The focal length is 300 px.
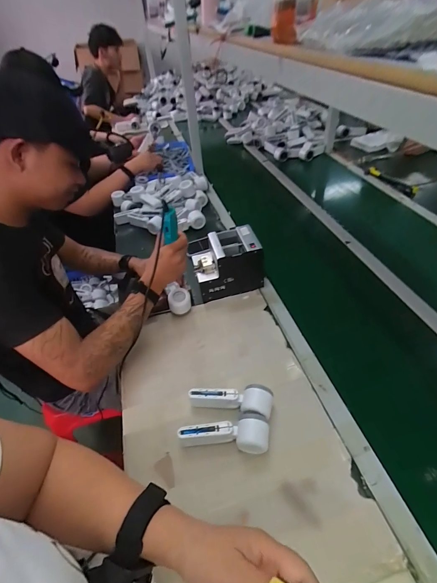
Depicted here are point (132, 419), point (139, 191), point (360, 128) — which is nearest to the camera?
point (132, 419)

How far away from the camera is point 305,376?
660 mm

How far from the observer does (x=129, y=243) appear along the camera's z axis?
1.078m

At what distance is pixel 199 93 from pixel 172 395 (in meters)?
1.889

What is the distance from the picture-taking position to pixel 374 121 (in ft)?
4.600

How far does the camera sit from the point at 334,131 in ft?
4.825

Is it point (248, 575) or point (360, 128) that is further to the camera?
point (360, 128)

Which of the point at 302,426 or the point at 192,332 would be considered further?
the point at 192,332

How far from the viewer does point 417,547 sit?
44.8cm

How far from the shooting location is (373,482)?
0.509 m

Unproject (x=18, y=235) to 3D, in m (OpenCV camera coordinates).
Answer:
(-0.397, -0.111, 0.597)

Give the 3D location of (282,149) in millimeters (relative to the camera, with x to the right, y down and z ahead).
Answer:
(300, -659, 1402)

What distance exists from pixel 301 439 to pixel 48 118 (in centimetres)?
72.4

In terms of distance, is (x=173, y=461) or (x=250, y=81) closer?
(x=173, y=461)

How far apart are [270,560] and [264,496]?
0.972 ft

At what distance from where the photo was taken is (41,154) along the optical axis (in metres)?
0.543

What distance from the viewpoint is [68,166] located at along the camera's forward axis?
58.6 centimetres

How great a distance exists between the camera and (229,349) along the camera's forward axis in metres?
0.735

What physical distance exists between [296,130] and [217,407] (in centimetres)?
135.4

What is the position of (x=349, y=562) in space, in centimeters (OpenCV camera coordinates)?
(19.3, 40.0, 44.4)

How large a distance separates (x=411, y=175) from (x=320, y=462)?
1275 mm

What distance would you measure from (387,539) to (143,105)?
2452 mm

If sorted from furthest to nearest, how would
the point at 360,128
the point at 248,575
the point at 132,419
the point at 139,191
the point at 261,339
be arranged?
the point at 360,128
the point at 139,191
the point at 261,339
the point at 132,419
the point at 248,575
